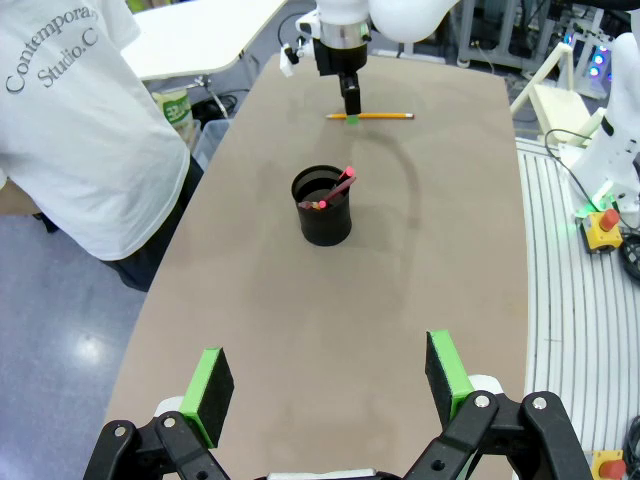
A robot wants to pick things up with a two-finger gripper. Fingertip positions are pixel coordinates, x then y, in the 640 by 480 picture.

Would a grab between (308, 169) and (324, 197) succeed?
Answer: No

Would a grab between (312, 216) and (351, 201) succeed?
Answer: No

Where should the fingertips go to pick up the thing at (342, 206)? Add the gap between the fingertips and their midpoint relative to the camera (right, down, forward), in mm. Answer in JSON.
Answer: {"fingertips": [[336, 175], [361, 203]], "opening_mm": 63, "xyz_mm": [38, -82, 510]}

